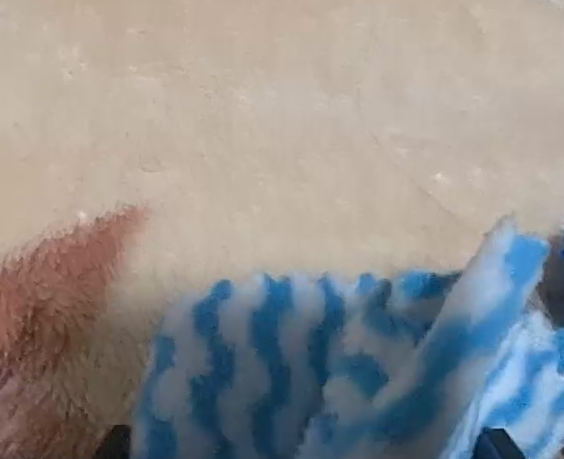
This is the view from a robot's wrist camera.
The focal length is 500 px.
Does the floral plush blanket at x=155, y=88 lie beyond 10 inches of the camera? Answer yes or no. no
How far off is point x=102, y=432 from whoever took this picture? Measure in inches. Approximately 5 inches.
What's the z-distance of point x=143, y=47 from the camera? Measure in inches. 7 inches.
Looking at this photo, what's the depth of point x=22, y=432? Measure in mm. Estimated at 117 millimeters.
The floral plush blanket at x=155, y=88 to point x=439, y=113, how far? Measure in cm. The distance is about 10 centimeters.
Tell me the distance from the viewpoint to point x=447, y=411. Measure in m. Roughly 0.08 meters from the viewpoint.
